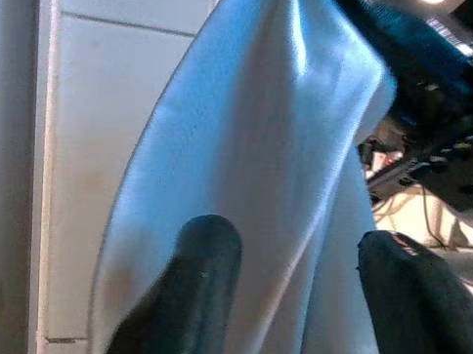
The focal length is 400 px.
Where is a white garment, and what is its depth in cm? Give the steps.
Position in the image: (265, 107)
Opposite edges: (116, 199), (368, 199)
Apparent span = 368 − 116 = 252 px
True span ≈ 8.2 cm
Depth = focal length × true span ÷ apparent span = 400 × 8.2 ÷ 252 = 13.0 cm
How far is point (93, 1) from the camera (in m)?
0.377
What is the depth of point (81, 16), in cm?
37.4
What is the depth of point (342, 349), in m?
0.123
